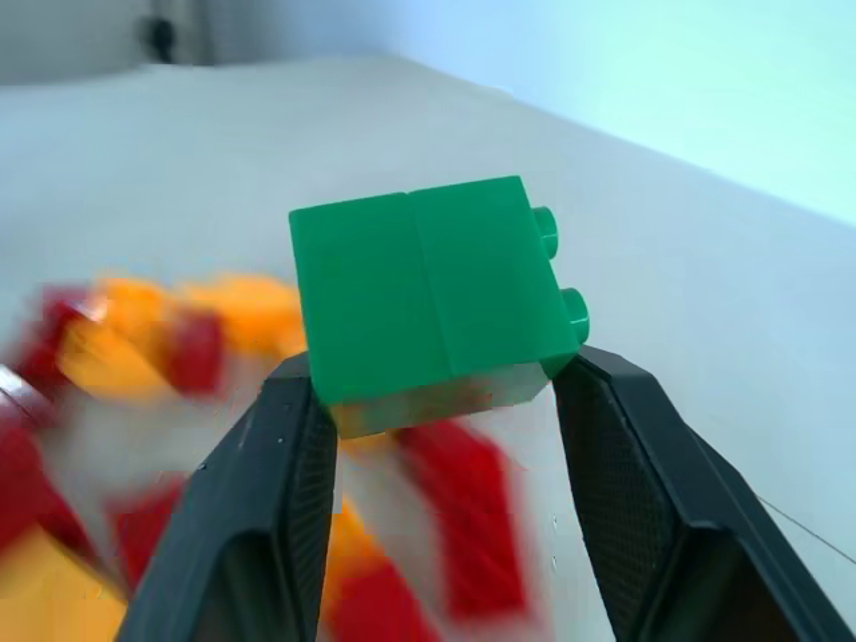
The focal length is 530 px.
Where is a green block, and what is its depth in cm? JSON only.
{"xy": [438, 314], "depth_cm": 7.9}
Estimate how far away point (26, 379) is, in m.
0.220
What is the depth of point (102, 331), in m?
0.209
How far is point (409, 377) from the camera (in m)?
0.075
